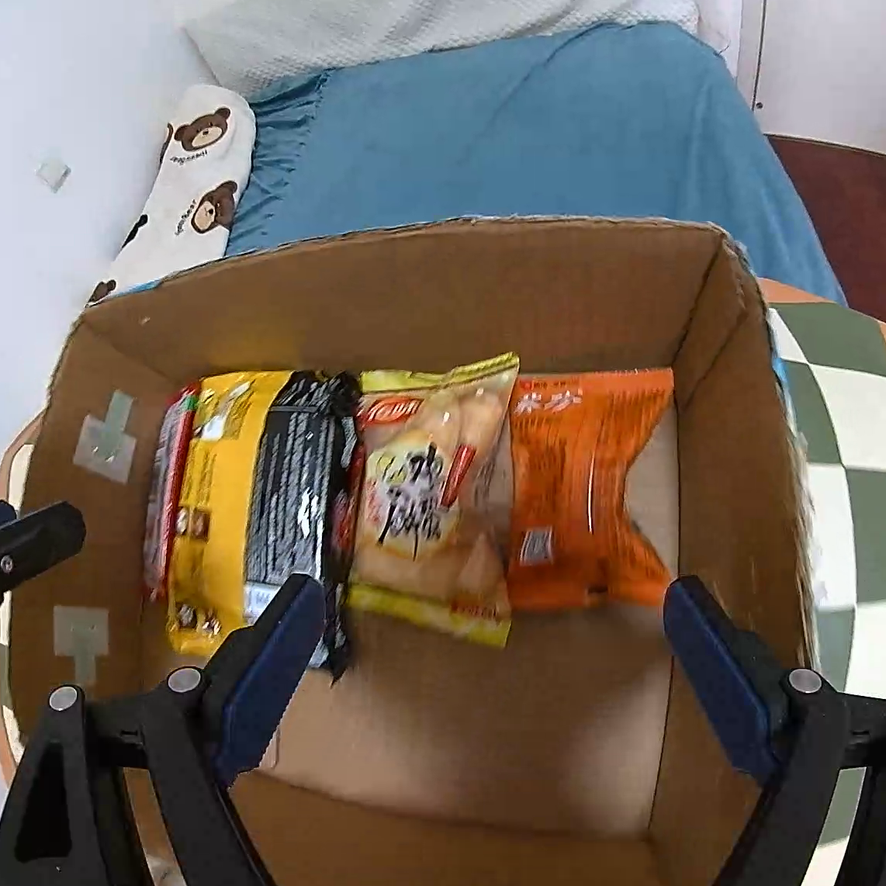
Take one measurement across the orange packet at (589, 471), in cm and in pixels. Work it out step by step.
Physical size ≈ 10.5 cm
Edges: (588, 605), (591, 373)
Apparent size = √((591 − 588)² + (605 − 373)²) = 232 px
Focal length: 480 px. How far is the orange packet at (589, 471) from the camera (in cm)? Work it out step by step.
Depth = focal length × physical size ÷ apparent size = 480 × 10.5 ÷ 232 = 21.7 cm
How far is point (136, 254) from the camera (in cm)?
85.6
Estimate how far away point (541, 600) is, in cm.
20.1
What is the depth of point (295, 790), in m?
0.19
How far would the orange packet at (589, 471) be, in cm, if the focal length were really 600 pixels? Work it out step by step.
Depth = focal length × physical size ÷ apparent size = 600 × 10.5 ÷ 232 = 27.2 cm
